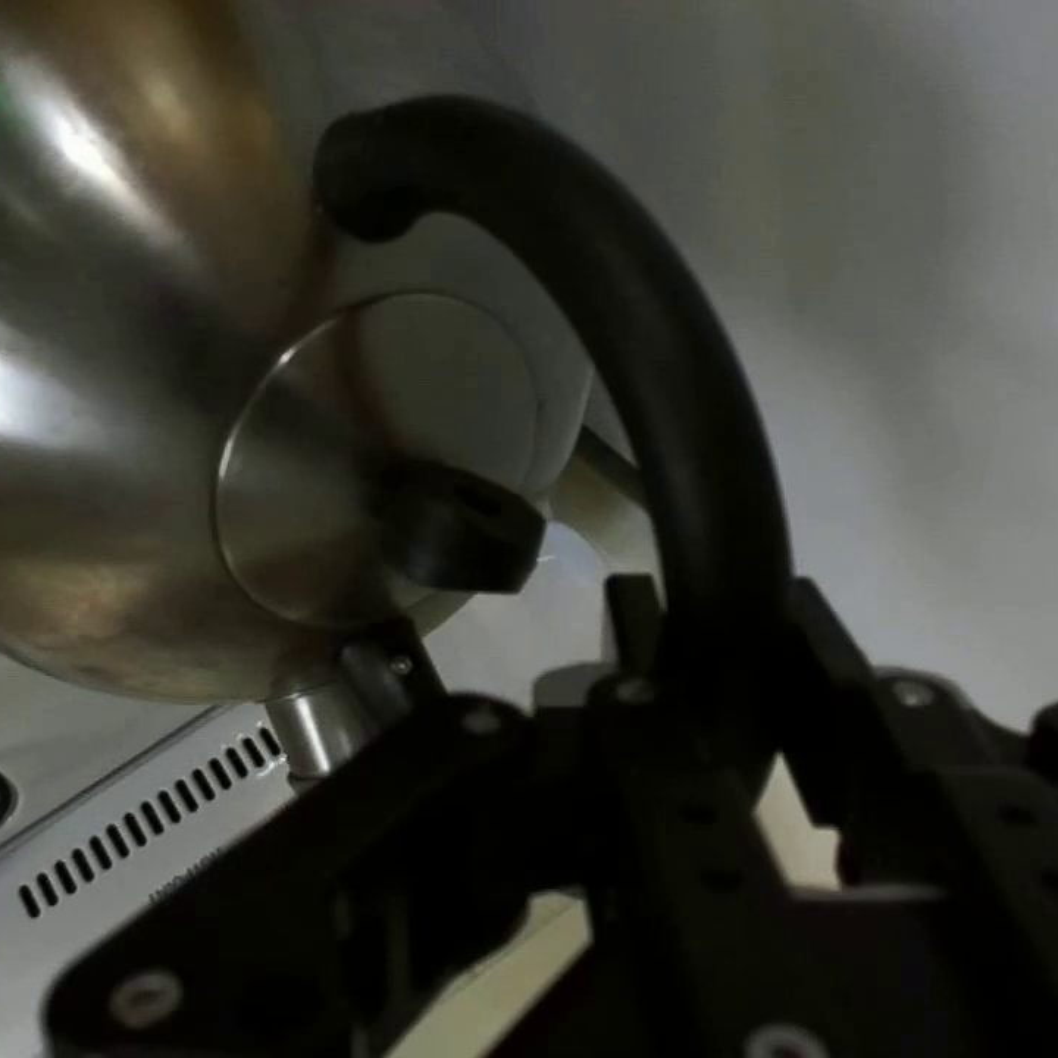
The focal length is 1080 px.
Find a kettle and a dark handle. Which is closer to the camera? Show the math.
Kettle: pixel (190, 420), depth: about 17.8 cm
Dark handle: pixel (425, 156), depth: about 15.0 cm
Compare the depths: 15.0 < 17.8
Closer: dark handle
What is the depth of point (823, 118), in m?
0.445
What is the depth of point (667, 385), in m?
0.134
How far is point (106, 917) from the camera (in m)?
0.590
